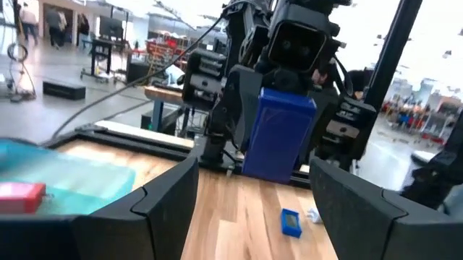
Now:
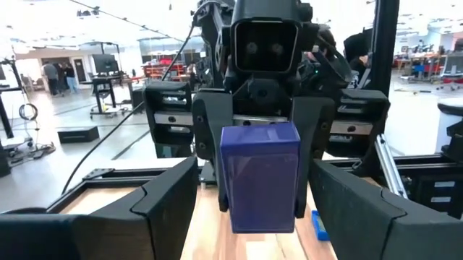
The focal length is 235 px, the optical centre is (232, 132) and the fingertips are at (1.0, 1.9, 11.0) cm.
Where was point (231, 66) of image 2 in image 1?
[264, 55]
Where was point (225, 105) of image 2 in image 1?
[256, 80]
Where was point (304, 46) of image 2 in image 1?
[325, 56]
